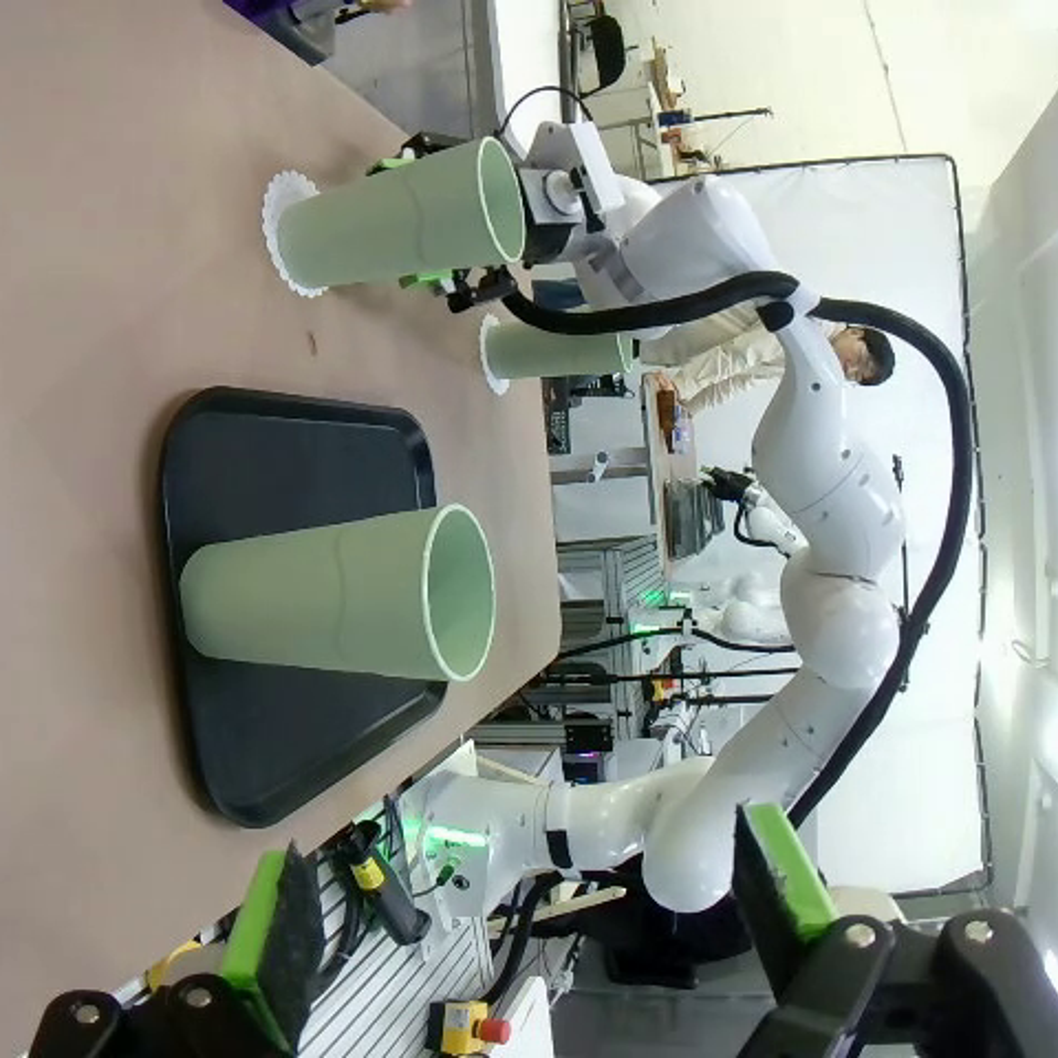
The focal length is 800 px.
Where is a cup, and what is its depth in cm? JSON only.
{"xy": [391, 594], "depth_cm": 35.3}
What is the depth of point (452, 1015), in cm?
87.3
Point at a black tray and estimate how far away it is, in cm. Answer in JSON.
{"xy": [254, 463], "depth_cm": 48.7}
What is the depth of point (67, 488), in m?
0.335
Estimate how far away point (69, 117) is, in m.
0.315
